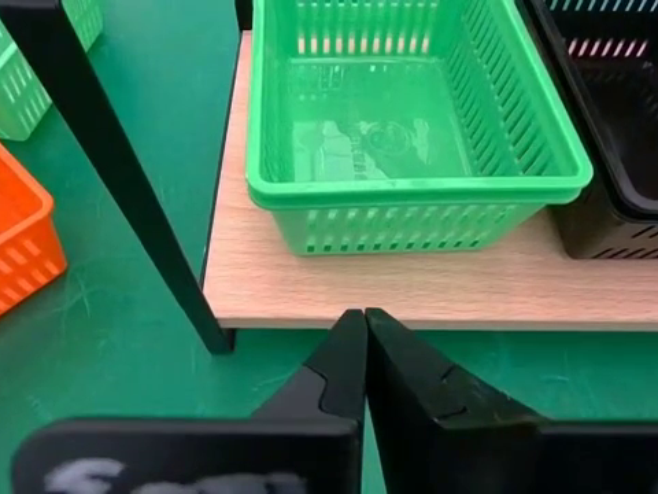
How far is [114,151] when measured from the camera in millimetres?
96

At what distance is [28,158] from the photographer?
0.897 feet

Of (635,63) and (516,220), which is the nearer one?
(516,220)

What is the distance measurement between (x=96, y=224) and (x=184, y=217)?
50 millimetres

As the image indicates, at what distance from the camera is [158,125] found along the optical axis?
0.967 ft

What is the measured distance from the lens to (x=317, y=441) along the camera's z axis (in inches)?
1.36

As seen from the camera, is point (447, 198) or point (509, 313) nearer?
point (447, 198)

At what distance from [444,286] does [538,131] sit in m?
0.071

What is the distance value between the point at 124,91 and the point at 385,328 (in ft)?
0.973

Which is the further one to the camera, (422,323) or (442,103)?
(442,103)

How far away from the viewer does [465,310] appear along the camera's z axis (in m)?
0.187

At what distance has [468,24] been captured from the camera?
22.0 centimetres

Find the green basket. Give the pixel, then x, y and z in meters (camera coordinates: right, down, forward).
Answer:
(406, 124), at (0.040, -0.064, 0.232)

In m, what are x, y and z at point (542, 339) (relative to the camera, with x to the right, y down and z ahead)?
(0.110, 0.048, 0.231)

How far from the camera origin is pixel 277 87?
212 millimetres

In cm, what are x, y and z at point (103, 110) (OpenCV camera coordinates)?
(-4.5, -2.7, 8.7)

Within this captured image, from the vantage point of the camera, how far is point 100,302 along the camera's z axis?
22.8cm

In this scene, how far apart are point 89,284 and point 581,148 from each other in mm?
233
